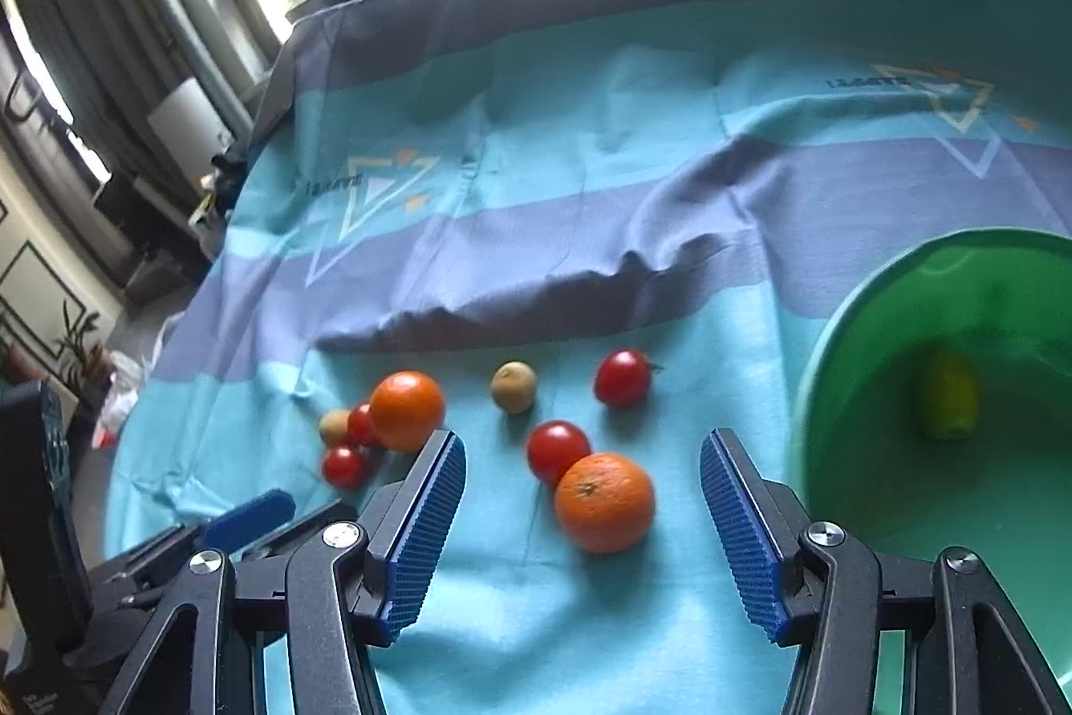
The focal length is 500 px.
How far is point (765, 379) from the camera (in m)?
0.20
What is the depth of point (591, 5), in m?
0.47
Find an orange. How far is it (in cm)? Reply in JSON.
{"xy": [603, 501], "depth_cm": 18.3}
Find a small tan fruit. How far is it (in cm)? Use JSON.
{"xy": [514, 384], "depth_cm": 25.7}
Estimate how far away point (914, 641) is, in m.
0.06
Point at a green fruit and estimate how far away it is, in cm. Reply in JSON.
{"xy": [947, 396], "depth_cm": 16.6}
